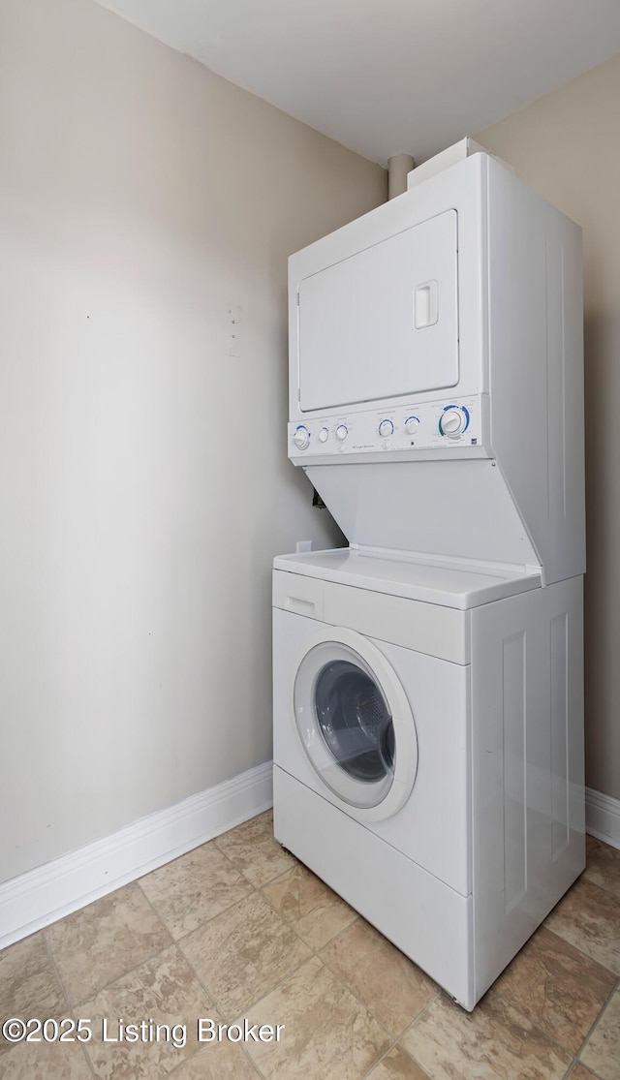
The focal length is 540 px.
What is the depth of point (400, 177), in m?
2.266
